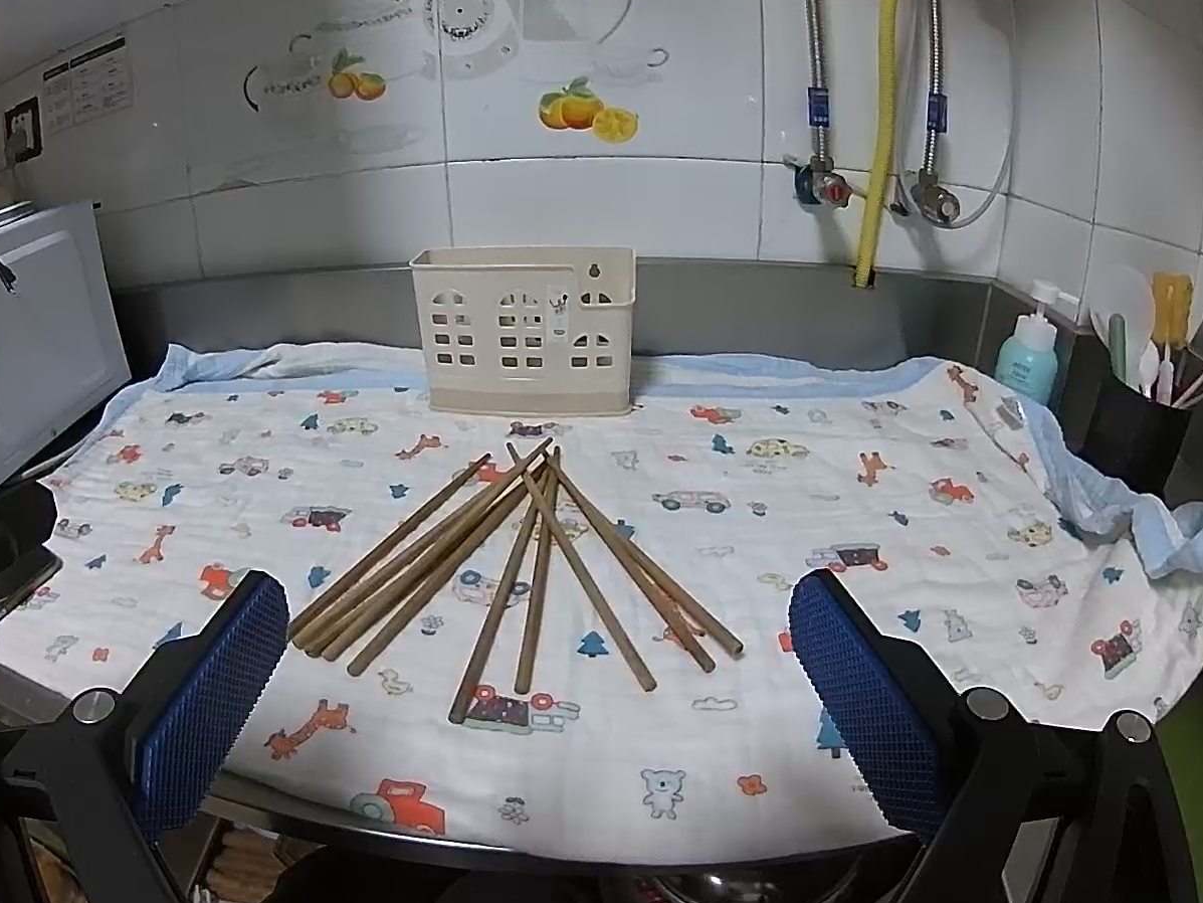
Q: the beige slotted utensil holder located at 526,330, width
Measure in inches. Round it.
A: About 7 inches
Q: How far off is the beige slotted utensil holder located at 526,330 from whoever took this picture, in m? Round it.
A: About 0.53 meters
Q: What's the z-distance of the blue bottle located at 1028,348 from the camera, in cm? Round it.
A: About 46 centimeters
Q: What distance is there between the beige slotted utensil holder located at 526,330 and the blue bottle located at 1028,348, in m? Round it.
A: About 0.49 meters
